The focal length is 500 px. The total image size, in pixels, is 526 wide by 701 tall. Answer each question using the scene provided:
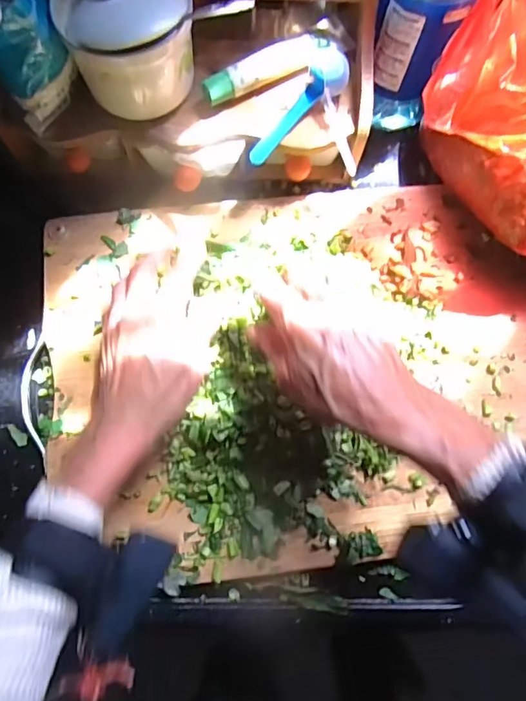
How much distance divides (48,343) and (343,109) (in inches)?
12.91

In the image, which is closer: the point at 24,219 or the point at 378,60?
the point at 378,60

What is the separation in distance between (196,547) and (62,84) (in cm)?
38.7

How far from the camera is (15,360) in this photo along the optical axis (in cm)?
44.9

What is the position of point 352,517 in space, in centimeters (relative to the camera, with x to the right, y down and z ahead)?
(7.3, 13.6, 40.8)

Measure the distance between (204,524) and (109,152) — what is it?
0.339 metres

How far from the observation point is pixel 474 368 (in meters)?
0.440

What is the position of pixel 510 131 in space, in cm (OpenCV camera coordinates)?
(16.9, -15.0, 34.2)

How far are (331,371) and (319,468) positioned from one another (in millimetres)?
149

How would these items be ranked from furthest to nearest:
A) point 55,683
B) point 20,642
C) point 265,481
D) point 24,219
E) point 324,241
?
point 24,219 → point 324,241 → point 265,481 → point 55,683 → point 20,642

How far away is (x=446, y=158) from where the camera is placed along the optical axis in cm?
45.2

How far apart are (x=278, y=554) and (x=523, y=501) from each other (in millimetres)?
209

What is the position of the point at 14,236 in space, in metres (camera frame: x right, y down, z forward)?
(-0.289, -0.133, 0.584)

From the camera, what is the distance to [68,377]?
43.5cm

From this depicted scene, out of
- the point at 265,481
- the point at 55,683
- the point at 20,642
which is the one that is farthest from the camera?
the point at 265,481

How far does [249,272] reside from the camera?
0.434 m

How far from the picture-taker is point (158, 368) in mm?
323

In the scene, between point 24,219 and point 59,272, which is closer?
point 59,272

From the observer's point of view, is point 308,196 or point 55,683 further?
point 308,196

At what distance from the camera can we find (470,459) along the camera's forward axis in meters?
0.260

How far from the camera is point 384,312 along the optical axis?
0.439m

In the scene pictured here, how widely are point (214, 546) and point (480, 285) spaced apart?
12.93 inches

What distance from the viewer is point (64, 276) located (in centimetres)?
45.4
